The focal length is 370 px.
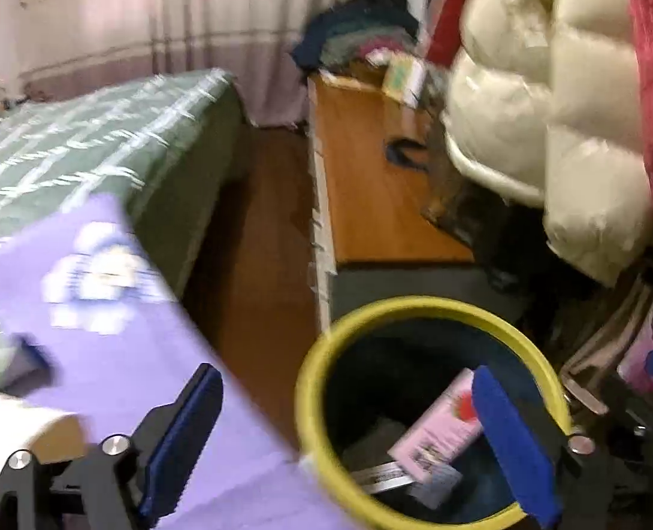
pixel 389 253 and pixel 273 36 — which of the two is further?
pixel 273 36

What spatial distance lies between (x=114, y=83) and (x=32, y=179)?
2.062 meters

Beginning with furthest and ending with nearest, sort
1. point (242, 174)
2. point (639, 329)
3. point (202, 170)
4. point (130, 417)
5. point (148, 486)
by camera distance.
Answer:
point (242, 174)
point (202, 170)
point (639, 329)
point (130, 417)
point (148, 486)

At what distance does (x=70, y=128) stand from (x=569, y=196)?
5.493ft

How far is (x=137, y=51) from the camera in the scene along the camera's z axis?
2220 millimetres

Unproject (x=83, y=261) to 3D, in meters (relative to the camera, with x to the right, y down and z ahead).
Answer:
(-0.230, -0.005, 0.293)

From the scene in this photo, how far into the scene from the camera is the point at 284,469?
17.7cm

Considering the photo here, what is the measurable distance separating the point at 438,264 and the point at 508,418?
21.58 inches

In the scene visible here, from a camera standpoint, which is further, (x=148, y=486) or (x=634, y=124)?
(x=634, y=124)

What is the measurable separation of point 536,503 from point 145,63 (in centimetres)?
311.6

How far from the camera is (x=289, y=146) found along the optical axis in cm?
252.4

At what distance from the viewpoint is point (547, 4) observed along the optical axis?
0.752 feet

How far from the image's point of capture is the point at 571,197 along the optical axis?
0.263m

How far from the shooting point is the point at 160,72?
235.2 cm

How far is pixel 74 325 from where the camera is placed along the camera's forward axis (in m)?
0.247

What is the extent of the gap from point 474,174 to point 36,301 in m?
0.469

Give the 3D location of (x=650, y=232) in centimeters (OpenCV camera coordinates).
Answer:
(27.7, -3.1, 22.4)

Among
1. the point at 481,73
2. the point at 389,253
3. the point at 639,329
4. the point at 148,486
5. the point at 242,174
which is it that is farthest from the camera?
the point at 242,174

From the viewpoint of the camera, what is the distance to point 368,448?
13.29 inches

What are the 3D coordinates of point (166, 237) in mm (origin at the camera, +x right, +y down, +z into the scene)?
(-442, -78, 950)

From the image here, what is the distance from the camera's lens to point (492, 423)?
0.096m

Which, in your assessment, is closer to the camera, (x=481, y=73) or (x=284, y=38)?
(x=481, y=73)

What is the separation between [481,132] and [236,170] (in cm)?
203.3
